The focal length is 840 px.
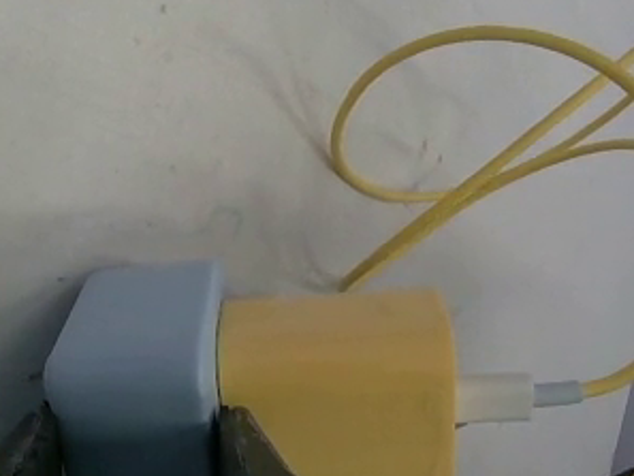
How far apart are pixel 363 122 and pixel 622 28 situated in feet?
0.892

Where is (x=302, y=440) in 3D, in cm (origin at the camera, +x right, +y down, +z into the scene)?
(-0.3, 3.7, 15.0)

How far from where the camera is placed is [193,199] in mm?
192

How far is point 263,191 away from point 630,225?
41.5 centimetres

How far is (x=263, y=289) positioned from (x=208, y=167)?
0.043 meters

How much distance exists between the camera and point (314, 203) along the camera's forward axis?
0.238 metres

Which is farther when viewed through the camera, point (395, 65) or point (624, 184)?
point (624, 184)

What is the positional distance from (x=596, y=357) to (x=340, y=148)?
382 mm

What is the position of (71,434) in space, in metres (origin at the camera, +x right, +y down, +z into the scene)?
(-0.041, 0.033, 0.133)

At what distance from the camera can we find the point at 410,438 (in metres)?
0.152

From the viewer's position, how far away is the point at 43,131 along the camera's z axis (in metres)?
0.151

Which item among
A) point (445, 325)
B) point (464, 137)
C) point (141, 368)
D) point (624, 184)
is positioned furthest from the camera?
point (624, 184)

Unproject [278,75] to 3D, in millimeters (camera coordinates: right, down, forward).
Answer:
(-10, -41, 213)

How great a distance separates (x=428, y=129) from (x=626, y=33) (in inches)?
9.39

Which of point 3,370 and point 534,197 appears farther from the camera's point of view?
point 534,197

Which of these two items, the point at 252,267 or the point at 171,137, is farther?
the point at 252,267

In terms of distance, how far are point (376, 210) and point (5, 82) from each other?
0.148 m

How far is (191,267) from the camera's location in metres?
0.164

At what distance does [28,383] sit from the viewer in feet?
0.515

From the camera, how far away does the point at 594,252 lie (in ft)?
1.674

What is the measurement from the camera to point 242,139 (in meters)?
0.204

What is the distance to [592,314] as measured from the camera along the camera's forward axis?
0.533 metres

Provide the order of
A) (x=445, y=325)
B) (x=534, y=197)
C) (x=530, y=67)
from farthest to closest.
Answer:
(x=534, y=197) → (x=530, y=67) → (x=445, y=325)
